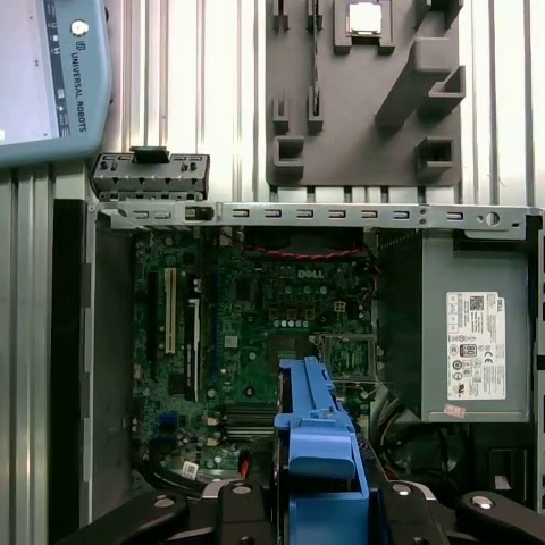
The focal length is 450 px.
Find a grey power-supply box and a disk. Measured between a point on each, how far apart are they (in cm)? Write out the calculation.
Grey power-supply box: pixel (474, 340), depth: about 32.2 cm
Disk: pixel (315, 437), depth: about 12.6 cm
Difference across the image: about 12.7 cm
Depth difference = 32.2 - 12.6 = 19.6 cm
Total distance = sqrt(difference across the image^2 + depth difference^2) = sqrt(12.7^2 + 19.6^2) = 23.4 cm
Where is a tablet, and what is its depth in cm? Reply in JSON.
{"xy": [2, 80], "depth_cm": 45.1}
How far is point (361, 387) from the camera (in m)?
0.457
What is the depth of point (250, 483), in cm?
11.2
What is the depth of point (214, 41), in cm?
48.1
